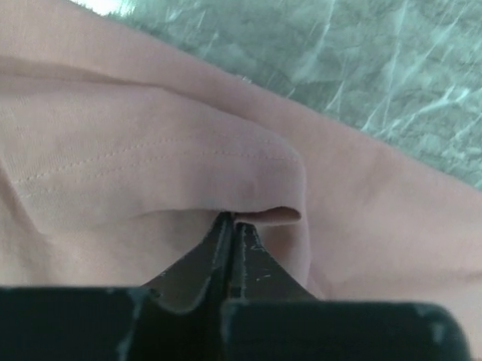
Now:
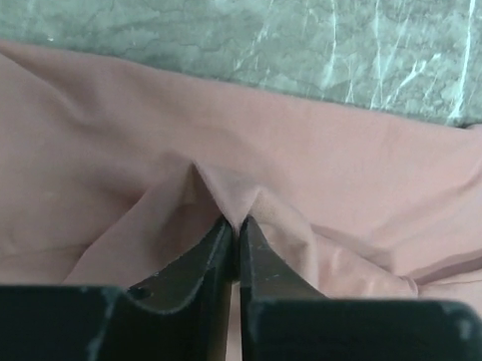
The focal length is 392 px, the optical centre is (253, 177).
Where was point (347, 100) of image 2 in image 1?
[329, 107]
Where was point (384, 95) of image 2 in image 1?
[390, 116]
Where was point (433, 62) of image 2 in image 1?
[481, 94]
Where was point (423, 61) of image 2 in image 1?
[465, 88]
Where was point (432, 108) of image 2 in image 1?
[463, 155]
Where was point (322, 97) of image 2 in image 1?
[291, 92]
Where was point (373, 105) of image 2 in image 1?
[369, 125]
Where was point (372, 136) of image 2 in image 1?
[353, 164]
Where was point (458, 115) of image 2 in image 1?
out of view
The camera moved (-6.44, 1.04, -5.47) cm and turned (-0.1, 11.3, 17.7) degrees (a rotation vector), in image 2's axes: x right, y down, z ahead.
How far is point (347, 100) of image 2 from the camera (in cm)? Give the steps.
Same point in image 1: (329, 107)
Lens distortion: small
With the camera's turn undone = (329, 107) rotated by (0.1, -11.3, -17.7) degrees = (227, 99)
Shift in x = 227 - 347 = -120 px
Pixels from centre = 227 - 253 = -26 px
Depth = (focal length · move right - pixels from centre · move ahead) / shift = (392 · (-6.44) - (-26) · (-5.47)) / (-120) = (-2524.48 - 142.22) / (-120) = -2666.7 / (-120) = 22.2 cm
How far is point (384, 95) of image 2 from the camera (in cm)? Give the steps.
Same point in image 1: (390, 116)
Lens distortion: small
With the camera's turn undone = (390, 116) rotated by (0.1, -11.3, -17.7) degrees = (285, 92)
Shift in x = 285 - 384 = -99 px
Pixels from centre = 285 - 253 = 32 px
Depth = (focal length · move right - pixels from centre · move ahead) / shift = (392 · (-6.44) - 32 · (-5.47)) / (-99) = (-2524.48 - (-175.04)) / (-99) = -2349.44 / (-99) = 23.7 cm
